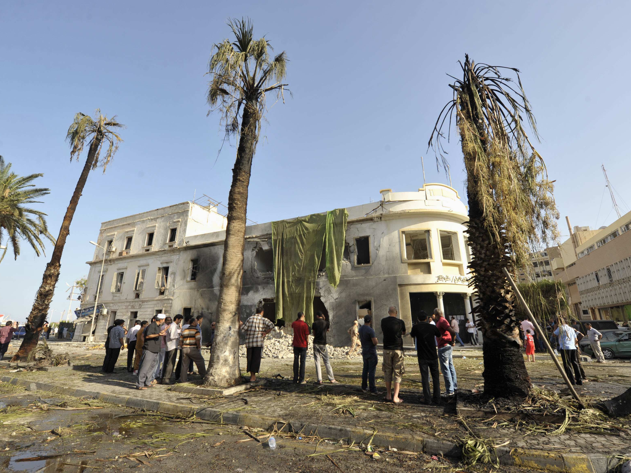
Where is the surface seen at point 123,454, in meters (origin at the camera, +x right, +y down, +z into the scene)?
(-2.26, 2.57, 4.00)

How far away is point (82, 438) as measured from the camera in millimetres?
4575

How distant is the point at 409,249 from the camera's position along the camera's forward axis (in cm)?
2321

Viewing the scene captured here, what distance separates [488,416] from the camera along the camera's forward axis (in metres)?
4.72

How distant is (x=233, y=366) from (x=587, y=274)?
49.7m

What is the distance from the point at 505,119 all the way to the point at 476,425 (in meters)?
5.62

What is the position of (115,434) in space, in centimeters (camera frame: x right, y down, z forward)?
(-282, 279, 479)

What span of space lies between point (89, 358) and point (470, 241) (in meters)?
17.9

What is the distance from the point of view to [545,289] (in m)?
22.8

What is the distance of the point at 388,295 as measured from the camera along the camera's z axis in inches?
739

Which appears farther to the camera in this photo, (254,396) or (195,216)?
(195,216)

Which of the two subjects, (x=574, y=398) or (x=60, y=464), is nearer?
(x=60, y=464)

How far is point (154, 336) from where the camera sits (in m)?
7.96

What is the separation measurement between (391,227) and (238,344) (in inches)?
553

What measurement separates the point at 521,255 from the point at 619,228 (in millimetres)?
40072

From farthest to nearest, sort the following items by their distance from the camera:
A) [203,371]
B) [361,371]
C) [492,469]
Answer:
1. [361,371]
2. [203,371]
3. [492,469]

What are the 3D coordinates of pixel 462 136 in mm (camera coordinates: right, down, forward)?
(2887, -1956, 6300)

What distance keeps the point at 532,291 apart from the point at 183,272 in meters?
25.5

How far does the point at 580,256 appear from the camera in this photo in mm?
45196

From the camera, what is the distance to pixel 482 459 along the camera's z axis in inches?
139

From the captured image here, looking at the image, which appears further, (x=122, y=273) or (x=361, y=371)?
(x=122, y=273)

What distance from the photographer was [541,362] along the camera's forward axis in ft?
40.5

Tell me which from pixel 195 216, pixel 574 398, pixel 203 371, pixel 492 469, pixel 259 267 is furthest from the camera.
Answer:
pixel 195 216
